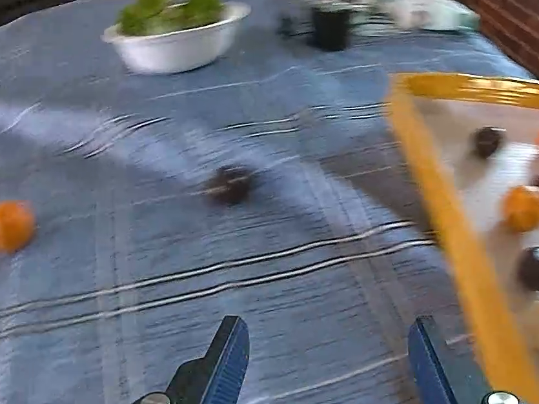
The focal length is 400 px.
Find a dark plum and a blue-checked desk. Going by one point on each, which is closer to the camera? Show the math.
Dark plum: at (231, 182), depth: about 25.7 cm
Blue-checked desk: at (137, 303), depth: about 20.8 cm
Compare the depths: 20.8 < 25.7
Answer: blue-checked desk
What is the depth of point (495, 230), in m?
0.26
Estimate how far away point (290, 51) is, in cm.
42.8
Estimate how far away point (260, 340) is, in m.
0.20
